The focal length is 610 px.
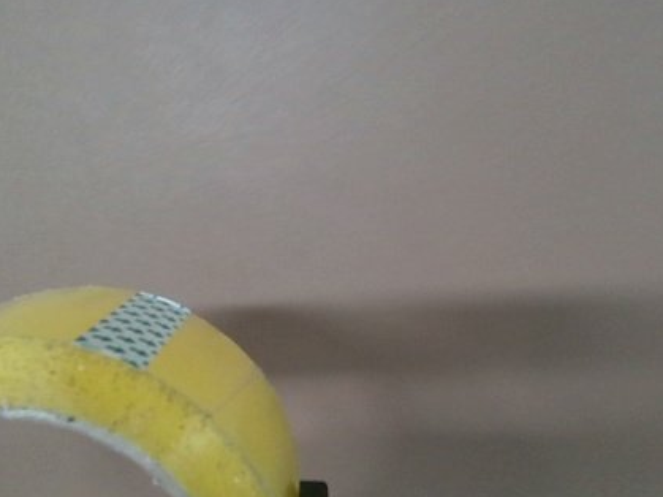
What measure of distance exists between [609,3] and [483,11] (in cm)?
4.9

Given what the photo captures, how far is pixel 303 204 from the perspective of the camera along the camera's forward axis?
268 millimetres

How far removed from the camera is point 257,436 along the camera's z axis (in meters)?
0.127

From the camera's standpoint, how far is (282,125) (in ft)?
0.874

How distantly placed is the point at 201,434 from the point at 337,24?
19.8 cm

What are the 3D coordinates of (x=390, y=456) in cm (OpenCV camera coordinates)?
(2.6, 9.4, 27.2)

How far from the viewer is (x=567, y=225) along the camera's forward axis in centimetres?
26.1

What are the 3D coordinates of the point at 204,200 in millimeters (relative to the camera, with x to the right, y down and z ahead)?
(-56, -21, 271)

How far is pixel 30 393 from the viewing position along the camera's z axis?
0.359ft

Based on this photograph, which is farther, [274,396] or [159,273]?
[159,273]

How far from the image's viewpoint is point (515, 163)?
26.1 cm

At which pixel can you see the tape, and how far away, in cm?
(32,437), 28.3 cm

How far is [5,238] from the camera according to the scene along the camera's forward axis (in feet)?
0.912

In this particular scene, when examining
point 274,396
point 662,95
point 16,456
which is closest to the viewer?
point 274,396

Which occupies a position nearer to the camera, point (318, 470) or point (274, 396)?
point (274, 396)

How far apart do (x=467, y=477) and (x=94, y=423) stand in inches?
8.03

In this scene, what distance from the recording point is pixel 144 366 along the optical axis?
0.114 metres

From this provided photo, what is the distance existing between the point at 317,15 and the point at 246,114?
0.165ft
